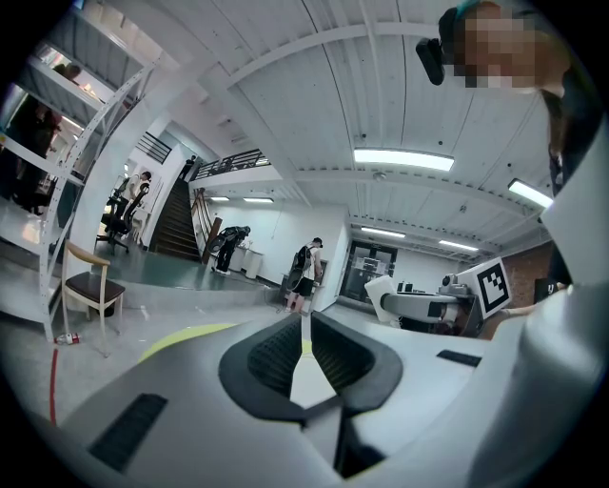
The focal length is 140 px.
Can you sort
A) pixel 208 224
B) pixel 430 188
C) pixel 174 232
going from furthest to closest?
pixel 208 224 → pixel 174 232 → pixel 430 188

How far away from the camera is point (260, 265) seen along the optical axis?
4003mm

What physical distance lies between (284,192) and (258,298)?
2875 mm

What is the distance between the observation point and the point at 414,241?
4025mm

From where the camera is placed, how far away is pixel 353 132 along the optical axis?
1.61 m

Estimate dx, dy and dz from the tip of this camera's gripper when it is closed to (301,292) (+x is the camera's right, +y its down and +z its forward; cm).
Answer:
(-7.1, 89.3, 256.4)

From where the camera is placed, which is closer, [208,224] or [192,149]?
[208,224]

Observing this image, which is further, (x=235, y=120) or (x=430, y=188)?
(x=430, y=188)

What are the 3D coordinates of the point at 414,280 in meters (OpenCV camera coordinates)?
(4.115, 1.417, 4.529)

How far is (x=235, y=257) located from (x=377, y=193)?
4.04m

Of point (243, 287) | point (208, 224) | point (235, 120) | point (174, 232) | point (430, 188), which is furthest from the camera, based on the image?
point (208, 224)

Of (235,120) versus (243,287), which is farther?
(243,287)

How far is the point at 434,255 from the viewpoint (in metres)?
4.44

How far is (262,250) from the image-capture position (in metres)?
4.11

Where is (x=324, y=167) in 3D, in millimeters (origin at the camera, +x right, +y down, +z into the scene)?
(387, -1429, 2518)

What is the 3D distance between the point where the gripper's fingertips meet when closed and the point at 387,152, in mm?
1895

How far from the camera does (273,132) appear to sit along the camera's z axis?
6.521ft

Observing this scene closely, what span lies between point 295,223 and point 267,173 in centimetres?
149.9

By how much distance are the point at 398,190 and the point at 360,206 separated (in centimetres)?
115.9

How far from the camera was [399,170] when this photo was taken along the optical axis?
77.46 inches

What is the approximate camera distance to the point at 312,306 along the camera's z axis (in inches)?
129.29

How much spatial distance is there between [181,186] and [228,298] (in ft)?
17.66

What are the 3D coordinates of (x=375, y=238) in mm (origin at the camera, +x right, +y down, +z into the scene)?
(2769, -162, 5275)

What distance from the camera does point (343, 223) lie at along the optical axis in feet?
11.79

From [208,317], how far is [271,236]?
2.81 m

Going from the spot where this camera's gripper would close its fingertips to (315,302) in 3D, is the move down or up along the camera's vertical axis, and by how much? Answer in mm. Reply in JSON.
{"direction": "down", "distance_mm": 1378}

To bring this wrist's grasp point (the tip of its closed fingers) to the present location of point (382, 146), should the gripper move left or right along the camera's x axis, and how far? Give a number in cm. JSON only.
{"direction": "right", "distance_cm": 99.6}
